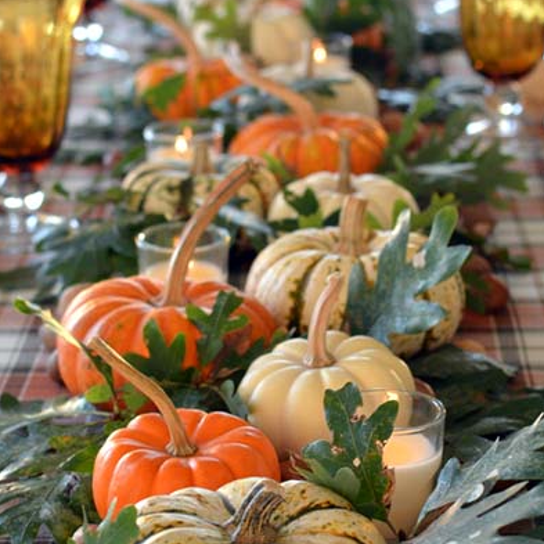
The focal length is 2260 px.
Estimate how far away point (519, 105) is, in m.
1.747
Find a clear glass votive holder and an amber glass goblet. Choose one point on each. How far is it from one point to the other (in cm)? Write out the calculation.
Clear glass votive holder: at (409, 451), depth ≈ 100.7 cm
Amber glass goblet: at (14, 69), depth ≈ 142.8 cm
Offset across the image ≈ 32.4 cm
Depth offset = 142.8 − 100.7 = 42.1 cm
Total distance = √(offset across the image² + depth offset²) = √(32.4² + 42.1²) = 53.1 cm
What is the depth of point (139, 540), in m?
0.926
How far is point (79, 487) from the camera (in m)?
1.055
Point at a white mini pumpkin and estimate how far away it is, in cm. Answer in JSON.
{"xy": [313, 374], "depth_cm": 106.8}
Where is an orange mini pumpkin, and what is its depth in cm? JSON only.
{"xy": [157, 303], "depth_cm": 117.4}
